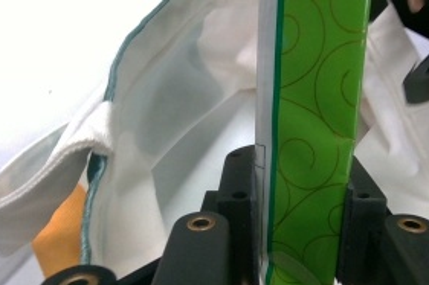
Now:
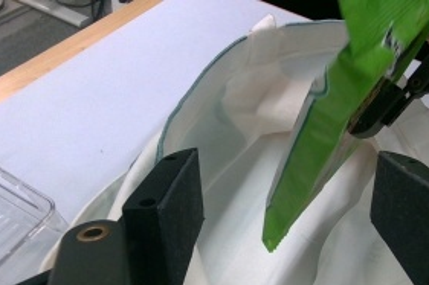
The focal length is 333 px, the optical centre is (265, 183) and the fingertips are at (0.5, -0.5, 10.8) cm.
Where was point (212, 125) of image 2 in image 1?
[185, 70]
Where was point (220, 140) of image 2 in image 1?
[193, 89]
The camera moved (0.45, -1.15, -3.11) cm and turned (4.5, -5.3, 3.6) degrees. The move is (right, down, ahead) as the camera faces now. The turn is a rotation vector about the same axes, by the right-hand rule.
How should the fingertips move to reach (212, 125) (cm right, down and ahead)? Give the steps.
Match in image 1: (185, 70)
Lens distortion: small
Corrected for the turn = (185, 70) rotated by (-4.5, 5.3, -3.6) degrees = (213, 104)
Parallax in y = 104 − 125 = -21 px
Pixels from centre = 104 − 183 = -79 px
Depth = (focal length × move down − pixels from centre × move ahead) / parallax = (333 × (-1.15) − (-79) × (-3.11)) / (-21) = (-382.95 − 245.69) / (-21) = -628.64 / (-21) = 29.9 cm
Right of the camera = (x − centre x) × depth / focal length = (212 − 265) × 29.9 / 333 = -4.8 cm
Down from the camera = (y − centre y) × depth / focal length = (125 − 183) × 29.9 / 333 = -5.2 cm
Offset = (right, down, depth) − fingertips = (-4.8, -5.2, 29.9) − (0.5, -0.5, 10.8) = (-5.3, -4.7, 19.1) cm
Is that point where the fingertips would close? no
